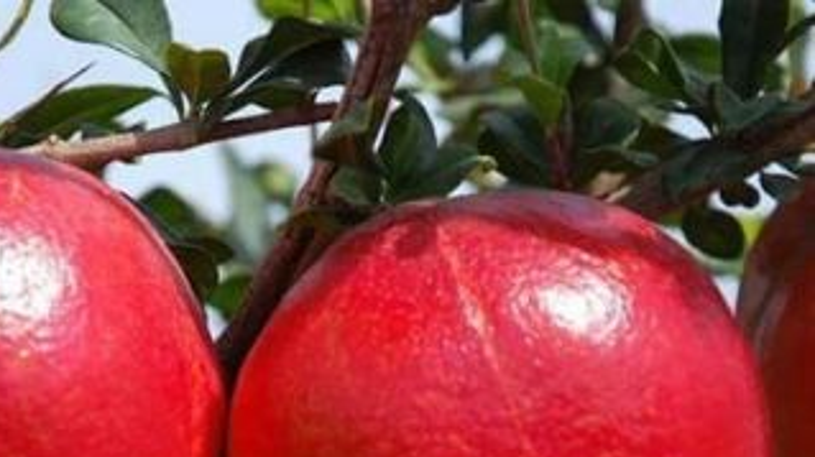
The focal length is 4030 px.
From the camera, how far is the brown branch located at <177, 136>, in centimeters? 78.4 cm
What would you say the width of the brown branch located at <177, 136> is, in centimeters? 0.5 cm
